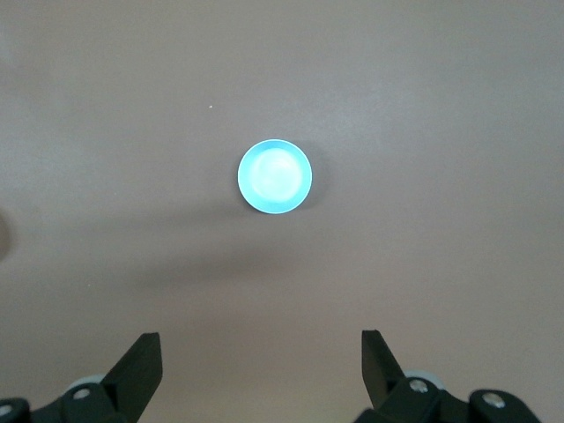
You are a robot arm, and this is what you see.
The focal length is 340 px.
Depth estimate for the surface at (67, 79), please.
Answer:
Roughly 22.6 inches.
Taking depth into account, what's the distance between the surface at (335, 127) and the surface at (188, 273)?
Answer:
Roughly 14.6 inches.
I want to know how far the surface at (67, 79) is from the surface at (42, 389).
Answer:
Roughly 23.2 inches.
Estimate how far from the lens the surface at (188, 273) is.
Answer:
Roughly 24.5 inches.
